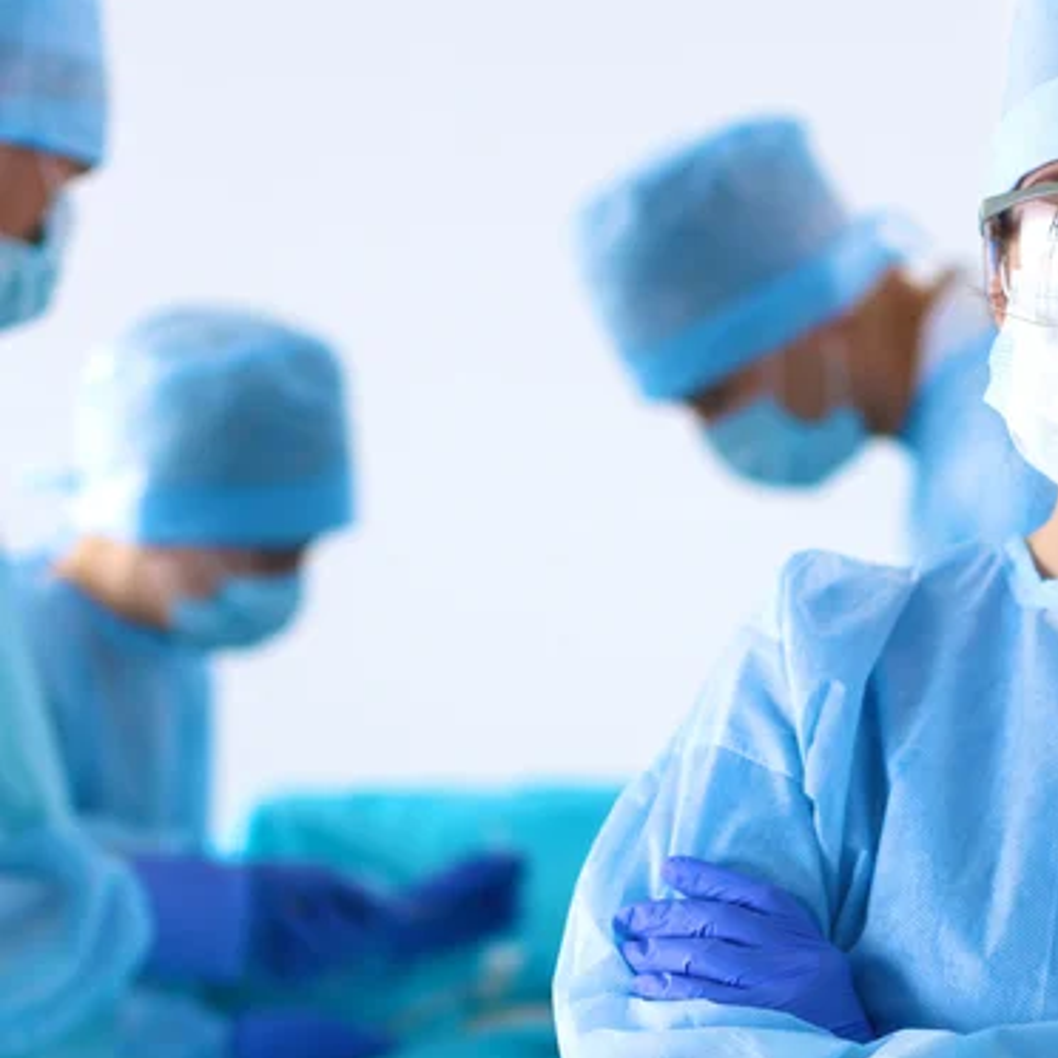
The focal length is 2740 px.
Range to the blue face mask at 786,442? (in metres) Reply in plain English.
1.99m or so.
Check whether the width of the blue surgical cap at 726,254 is under 0.5m. Yes or no?
Yes
Does the blue latex glove at 308,917 measure less than 0.053m from side to side? Yes or no?
No
Now find how far the blue face mask at 786,442 is from the blue surgical cap at 726,254. (in metres) Reply in plain English.
Close to 0.14m.
distance camera the blue latex glove at 308,917
(in metres) Reply in plain English.
The depth is 2.13m.
Estimate depth: the blue surgical cap at 726,254. (in metres) Reply in plain English.
I'd estimate 1.98m.
